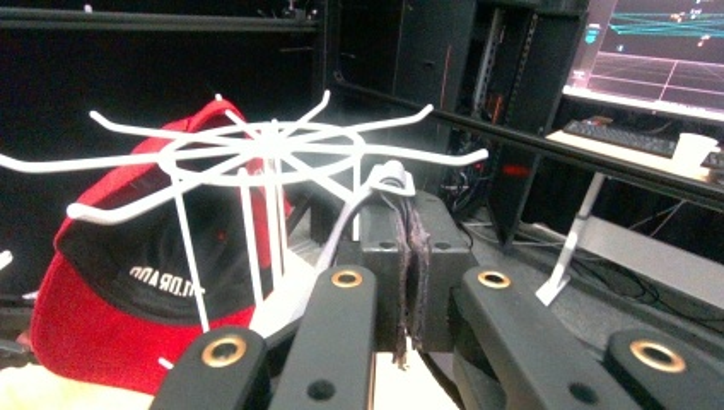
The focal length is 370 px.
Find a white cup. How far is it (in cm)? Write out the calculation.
Pixel: (695, 146)
Opposite edges: (688, 167), (699, 135)
Apparent span = √((699 - 688)² + (167 - 135)²) = 34 px
Physical span ≈ 8.3 cm
Depth = focal length × physical span / apparent span = 370 × 8.3 / 34 = 90.3 cm
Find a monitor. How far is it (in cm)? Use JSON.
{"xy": [649, 55], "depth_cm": 116.3}
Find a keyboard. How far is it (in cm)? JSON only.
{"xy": [649, 144], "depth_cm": 112.9}
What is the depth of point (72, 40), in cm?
93.4
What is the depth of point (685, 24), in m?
1.092
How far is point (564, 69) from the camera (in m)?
1.277
